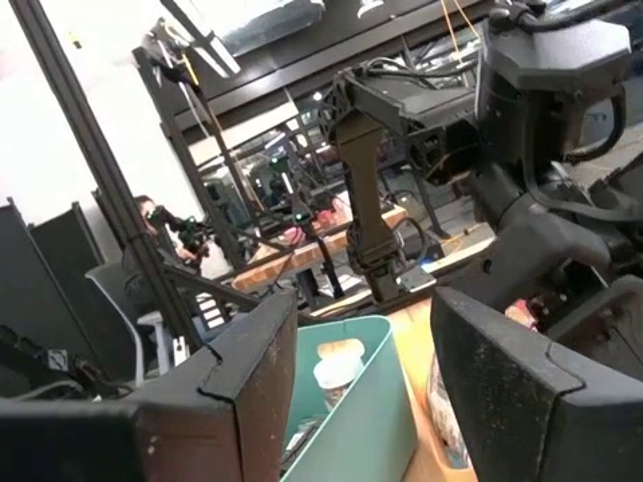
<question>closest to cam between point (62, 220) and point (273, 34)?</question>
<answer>point (62, 220)</answer>
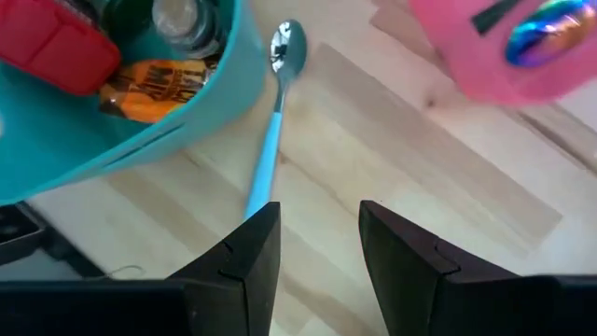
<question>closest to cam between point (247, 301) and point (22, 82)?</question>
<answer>point (247, 301)</answer>
